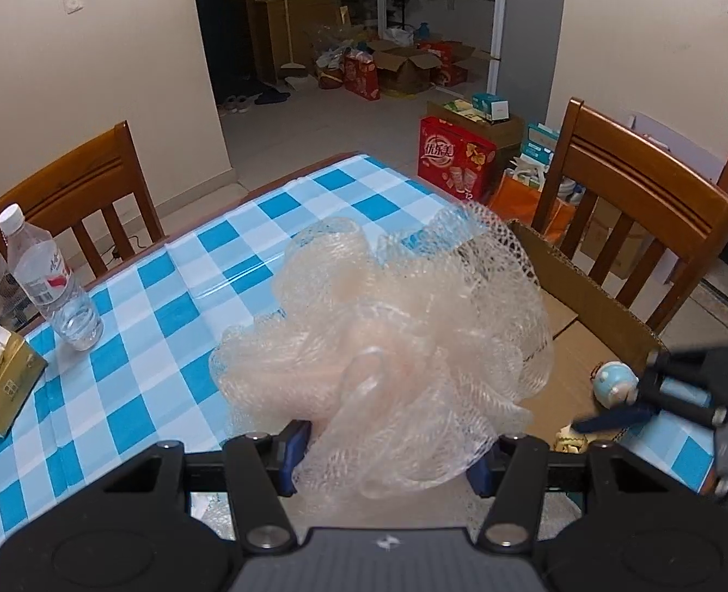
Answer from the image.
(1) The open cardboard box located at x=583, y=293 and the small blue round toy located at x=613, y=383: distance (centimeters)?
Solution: About 12.1 cm
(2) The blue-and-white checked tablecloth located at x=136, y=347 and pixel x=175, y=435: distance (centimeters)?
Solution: About 14.8 cm
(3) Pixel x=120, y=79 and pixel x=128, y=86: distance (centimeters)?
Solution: About 6.6 cm
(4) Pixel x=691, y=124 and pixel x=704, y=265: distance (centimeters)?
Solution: About 112.0 cm
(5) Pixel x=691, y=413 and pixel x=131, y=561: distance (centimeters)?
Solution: About 23.5 cm
